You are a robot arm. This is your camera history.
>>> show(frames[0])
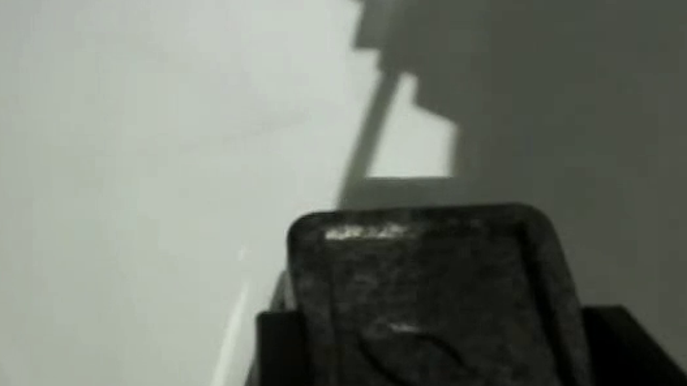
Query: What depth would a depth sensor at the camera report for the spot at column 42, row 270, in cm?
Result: That's 37.7cm.
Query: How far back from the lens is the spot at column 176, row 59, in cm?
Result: That's 42.1cm.
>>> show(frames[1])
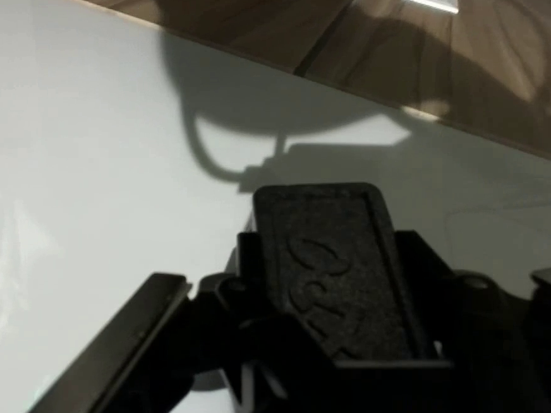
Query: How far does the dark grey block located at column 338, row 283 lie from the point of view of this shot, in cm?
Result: 14.7cm.
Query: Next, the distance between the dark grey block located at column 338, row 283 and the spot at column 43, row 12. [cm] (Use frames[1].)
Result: Roughly 39.9cm.
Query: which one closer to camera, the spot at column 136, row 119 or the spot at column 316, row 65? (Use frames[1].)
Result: The spot at column 136, row 119, by the look of it.
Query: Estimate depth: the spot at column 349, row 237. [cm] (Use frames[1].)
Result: 15.8cm.
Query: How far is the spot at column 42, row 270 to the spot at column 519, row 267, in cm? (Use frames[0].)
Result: It comes to 26.5cm.
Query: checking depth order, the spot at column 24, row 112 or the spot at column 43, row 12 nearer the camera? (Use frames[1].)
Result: The spot at column 24, row 112, it seems.
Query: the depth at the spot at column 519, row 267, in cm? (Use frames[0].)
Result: Maybe 16.0cm.
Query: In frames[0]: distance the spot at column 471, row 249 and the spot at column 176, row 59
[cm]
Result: Just about 28.5cm.
